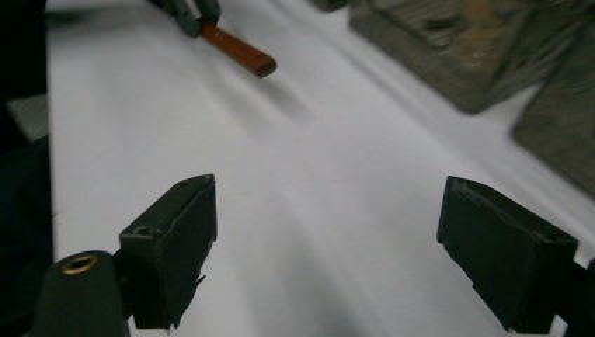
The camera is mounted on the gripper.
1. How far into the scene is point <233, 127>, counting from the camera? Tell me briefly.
Somewhere near 22 centimetres.
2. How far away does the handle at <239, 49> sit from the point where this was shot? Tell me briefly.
Around 21 centimetres.
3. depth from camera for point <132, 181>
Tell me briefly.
Depth: 20 centimetres.
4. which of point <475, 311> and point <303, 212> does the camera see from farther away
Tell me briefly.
point <303, 212>
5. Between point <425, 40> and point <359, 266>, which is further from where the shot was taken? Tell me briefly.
Point <425, 40>.
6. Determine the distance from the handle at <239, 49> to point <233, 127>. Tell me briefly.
Around 5 centimetres.
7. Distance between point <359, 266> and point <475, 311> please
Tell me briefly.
It's about 5 centimetres.
